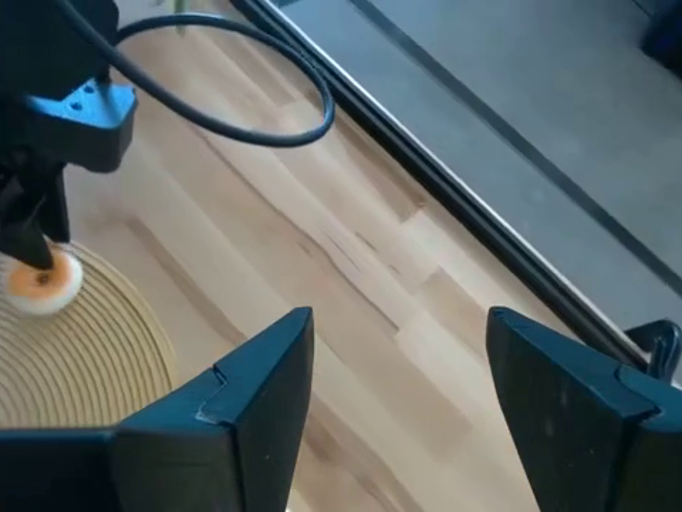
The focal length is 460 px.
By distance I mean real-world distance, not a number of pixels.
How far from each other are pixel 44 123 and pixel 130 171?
0.17m

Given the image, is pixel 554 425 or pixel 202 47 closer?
pixel 554 425

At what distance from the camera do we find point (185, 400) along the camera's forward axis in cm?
6.4

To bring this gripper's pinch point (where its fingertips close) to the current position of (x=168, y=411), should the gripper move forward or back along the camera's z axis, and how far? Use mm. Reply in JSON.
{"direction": "back", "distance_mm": 47}

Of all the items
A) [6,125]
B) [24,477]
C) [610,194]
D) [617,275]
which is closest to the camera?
[24,477]

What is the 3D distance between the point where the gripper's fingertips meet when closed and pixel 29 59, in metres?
0.22

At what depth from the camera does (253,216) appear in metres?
0.41

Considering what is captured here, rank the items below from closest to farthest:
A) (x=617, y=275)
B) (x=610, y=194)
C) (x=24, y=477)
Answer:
(x=24, y=477), (x=617, y=275), (x=610, y=194)

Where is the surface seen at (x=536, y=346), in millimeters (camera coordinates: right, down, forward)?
(36, 16, 82)

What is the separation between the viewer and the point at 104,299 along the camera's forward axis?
35.9 centimetres

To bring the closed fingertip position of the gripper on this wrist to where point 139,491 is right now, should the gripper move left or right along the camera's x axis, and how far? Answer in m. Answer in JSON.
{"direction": "left", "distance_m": 0.033}

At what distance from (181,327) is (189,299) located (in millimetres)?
24

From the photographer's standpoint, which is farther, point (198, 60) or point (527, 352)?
point (198, 60)

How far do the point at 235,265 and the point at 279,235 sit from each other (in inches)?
1.85

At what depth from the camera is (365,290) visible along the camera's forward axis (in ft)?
1.32

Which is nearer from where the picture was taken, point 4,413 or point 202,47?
point 4,413

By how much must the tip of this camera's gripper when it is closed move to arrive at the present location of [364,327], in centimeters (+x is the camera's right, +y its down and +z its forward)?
(0.3, 4.2, 28.0)

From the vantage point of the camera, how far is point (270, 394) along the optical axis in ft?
0.23

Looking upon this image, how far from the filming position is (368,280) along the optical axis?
16.06 inches

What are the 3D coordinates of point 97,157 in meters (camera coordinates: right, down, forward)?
(-0.133, -0.054, 0.260)

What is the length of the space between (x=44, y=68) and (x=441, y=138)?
1.53 meters

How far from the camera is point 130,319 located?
1.169ft

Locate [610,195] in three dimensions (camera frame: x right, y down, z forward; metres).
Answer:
(1.003, -0.225, 1.656)

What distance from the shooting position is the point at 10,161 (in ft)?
0.86

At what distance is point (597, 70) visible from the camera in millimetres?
1971

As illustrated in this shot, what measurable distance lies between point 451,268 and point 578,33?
7.180 ft

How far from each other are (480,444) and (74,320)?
324mm
